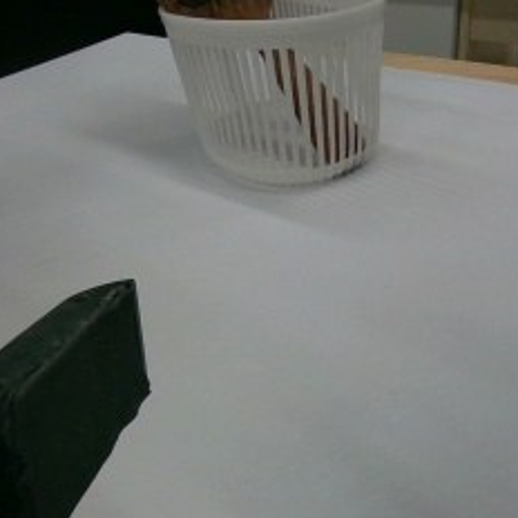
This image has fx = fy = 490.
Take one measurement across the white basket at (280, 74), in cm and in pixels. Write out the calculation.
Actual span ≈ 11.3 cm
Opposite edges: (186, 91), (378, 91)
Apparent span = 378 - 186 = 192 px
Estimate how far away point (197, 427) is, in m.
0.179
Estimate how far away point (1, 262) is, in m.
0.271
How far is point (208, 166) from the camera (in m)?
0.334
